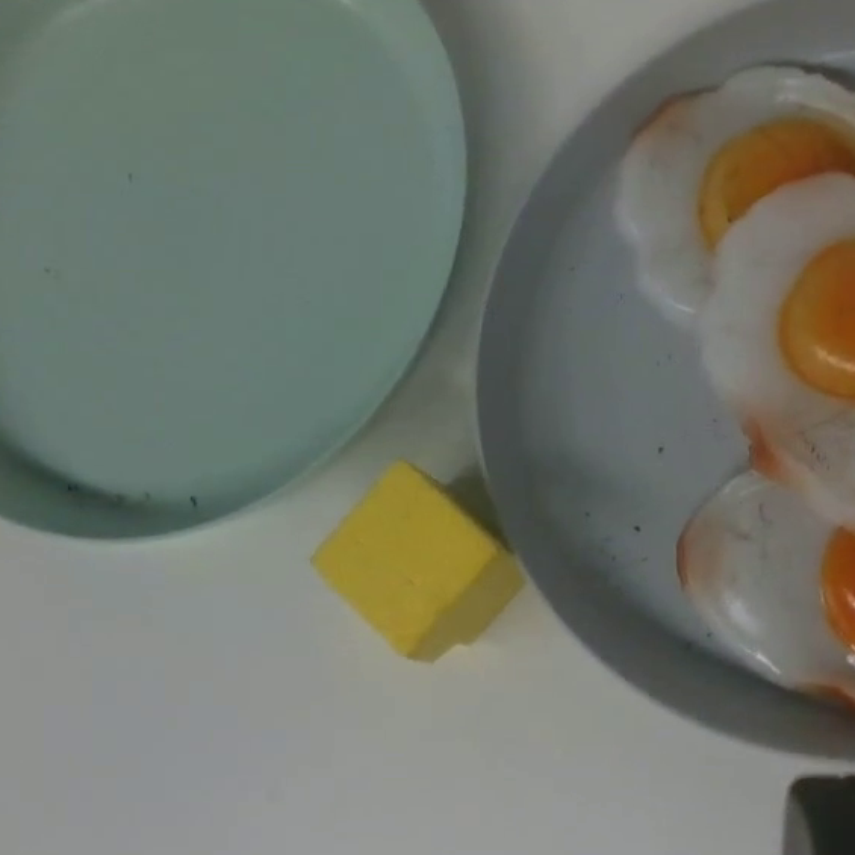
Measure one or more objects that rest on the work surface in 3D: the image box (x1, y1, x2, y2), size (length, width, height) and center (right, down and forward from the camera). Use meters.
1. yellow cube: [313, 463, 522, 661]; [0.039, 0.035, 0.034]; [0.002, 0.036, 0.339] m

